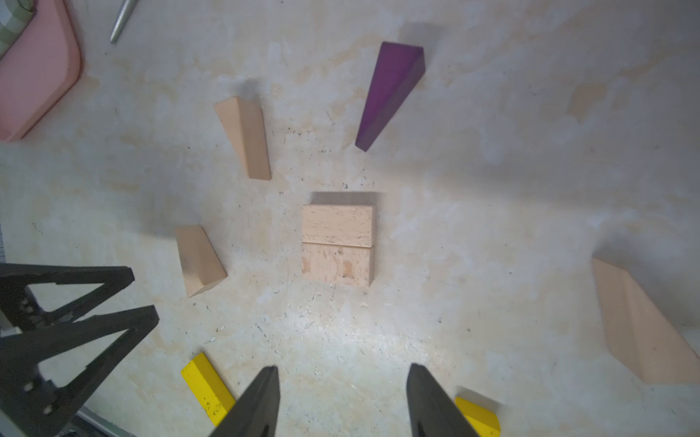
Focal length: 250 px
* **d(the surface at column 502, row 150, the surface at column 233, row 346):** 30 cm
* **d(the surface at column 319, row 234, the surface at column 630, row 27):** 21 cm
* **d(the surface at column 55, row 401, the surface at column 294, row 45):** 27 cm
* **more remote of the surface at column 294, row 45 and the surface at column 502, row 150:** the surface at column 294, row 45
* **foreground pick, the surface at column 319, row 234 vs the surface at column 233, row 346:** the surface at column 319, row 234
